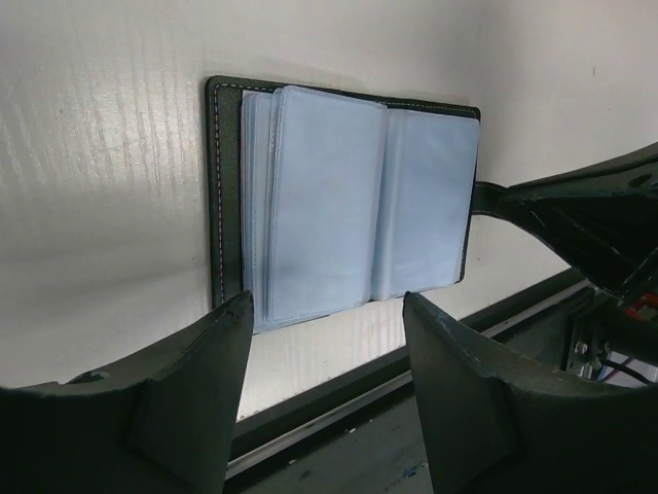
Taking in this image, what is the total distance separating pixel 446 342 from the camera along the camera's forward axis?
9.4 centimetres

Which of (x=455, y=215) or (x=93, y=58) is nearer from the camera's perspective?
(x=93, y=58)

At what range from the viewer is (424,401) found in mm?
116

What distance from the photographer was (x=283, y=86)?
154mm

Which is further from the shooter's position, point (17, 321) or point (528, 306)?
point (528, 306)

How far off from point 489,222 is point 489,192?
0.121ft

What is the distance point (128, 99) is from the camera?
0.127 metres

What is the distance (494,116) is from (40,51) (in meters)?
0.228

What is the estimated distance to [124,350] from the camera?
0.476 ft

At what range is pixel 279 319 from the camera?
0.171 metres

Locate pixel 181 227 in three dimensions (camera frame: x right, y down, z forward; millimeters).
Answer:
(-55, -9, 147)

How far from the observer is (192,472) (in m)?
0.085

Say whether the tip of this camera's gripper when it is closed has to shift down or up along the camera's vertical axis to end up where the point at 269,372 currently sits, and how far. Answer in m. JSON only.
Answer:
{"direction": "down", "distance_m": 0.038}

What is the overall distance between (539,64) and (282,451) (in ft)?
0.938

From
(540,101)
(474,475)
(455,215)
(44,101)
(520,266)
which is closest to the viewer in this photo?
(474,475)

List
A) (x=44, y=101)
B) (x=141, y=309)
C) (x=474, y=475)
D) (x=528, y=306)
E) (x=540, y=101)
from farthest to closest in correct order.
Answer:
(x=528, y=306) → (x=540, y=101) → (x=141, y=309) → (x=44, y=101) → (x=474, y=475)

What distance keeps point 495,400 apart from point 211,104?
126 millimetres

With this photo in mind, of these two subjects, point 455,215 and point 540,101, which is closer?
point 455,215

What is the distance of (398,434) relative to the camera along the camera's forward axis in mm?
261

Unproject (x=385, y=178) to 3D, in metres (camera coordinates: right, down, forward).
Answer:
(0.025, -0.035, 0.191)

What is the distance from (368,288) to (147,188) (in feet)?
0.366

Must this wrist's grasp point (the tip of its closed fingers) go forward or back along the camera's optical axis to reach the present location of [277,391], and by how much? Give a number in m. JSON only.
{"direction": "forward", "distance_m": 0.045}

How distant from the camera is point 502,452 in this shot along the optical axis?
2.44 inches

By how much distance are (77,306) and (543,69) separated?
300mm

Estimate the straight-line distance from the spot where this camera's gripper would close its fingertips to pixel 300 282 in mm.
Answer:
27

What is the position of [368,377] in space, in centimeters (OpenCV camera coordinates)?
(2.2, 7.3, 23.7)

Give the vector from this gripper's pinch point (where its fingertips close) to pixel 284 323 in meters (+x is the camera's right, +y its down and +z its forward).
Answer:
(-0.018, 0.013, 0.024)
